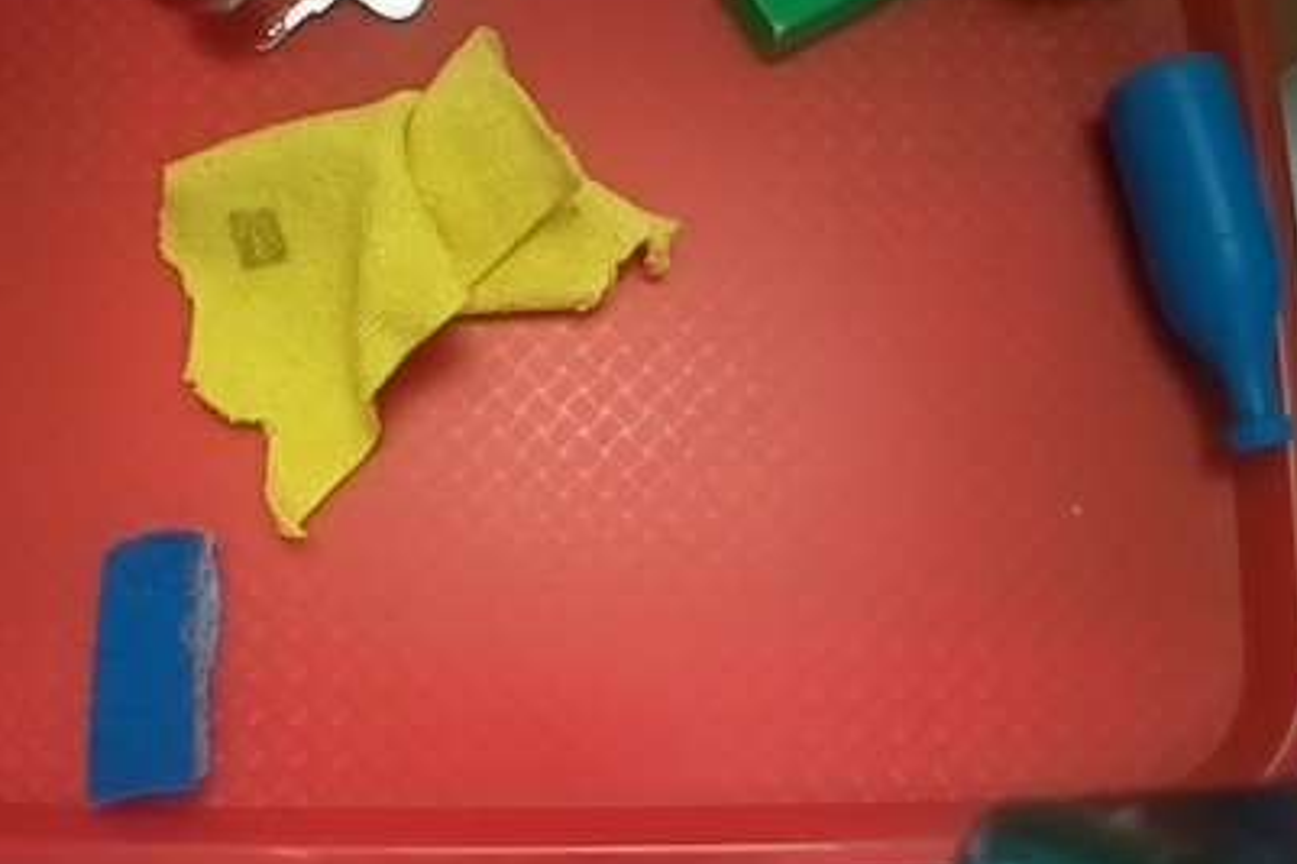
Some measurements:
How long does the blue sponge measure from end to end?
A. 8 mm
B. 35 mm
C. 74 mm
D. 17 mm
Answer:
C.
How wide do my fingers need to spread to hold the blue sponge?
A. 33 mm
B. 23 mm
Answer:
A.
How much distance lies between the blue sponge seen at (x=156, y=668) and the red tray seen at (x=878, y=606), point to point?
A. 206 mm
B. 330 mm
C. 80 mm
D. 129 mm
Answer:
A.
